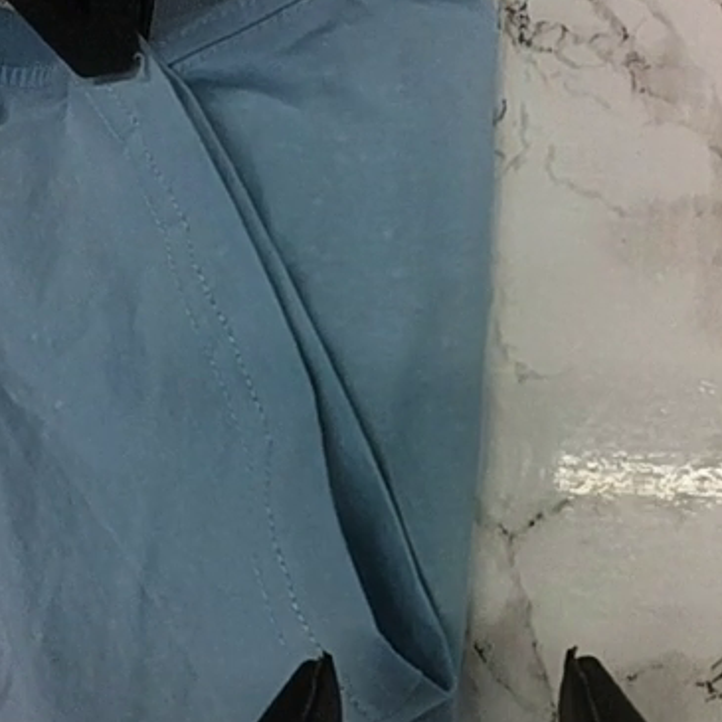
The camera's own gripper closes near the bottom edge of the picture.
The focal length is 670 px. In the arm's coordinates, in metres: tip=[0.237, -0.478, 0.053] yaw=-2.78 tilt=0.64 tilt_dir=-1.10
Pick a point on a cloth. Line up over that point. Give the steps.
Cloth: at (143, 331)
Going straight down, the gripper lands at: (466, 637)
Gap right in the picture: about -0.072 m
Gap up in the picture: about 0.067 m
Picture right, in the arm's axes = (cos(yaw), sin(yaw)) = (cos(-2.78), sin(-2.78)) = (-0.935, -0.354)
Picture up, in the arm's axes = (-sin(yaw), cos(yaw)) = (0.354, -0.935)
Move = gap right * picture right + gap up * picture up = -0.072 * (-0.935, -0.354) + 0.067 * (0.354, -0.935) = (0.091, -0.037) m
Target = tip + move = (0.237, -0.478) + (0.091, -0.037) = (0.328, -0.515) m
Distance to move = sqrt(0.091^2 + (-0.037)^2) = 0.098 m
Lined up before moving (within 0.02 m)? 0.098 >= 0.02, so no
